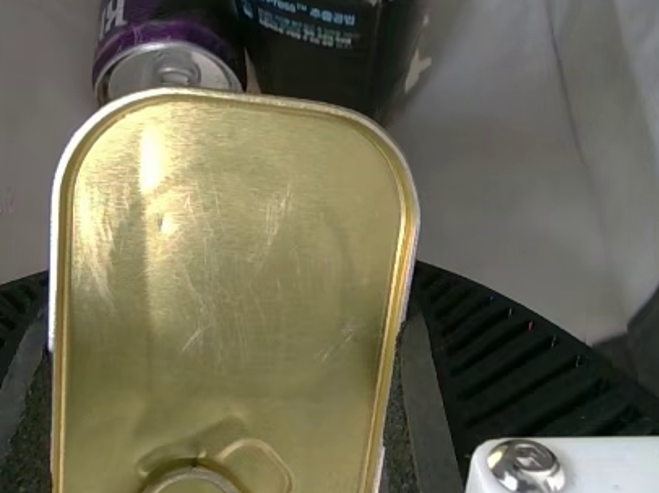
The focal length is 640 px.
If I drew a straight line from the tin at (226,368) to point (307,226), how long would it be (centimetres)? ~2.6 cm
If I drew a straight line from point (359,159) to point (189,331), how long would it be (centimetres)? ~3.8 cm
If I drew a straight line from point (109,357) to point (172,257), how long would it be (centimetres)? ~1.9 cm
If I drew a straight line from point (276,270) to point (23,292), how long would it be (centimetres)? ~4.3 cm
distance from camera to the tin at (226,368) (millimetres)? I'd say 101 mm.
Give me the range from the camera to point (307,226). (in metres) Approximately 0.101 m.
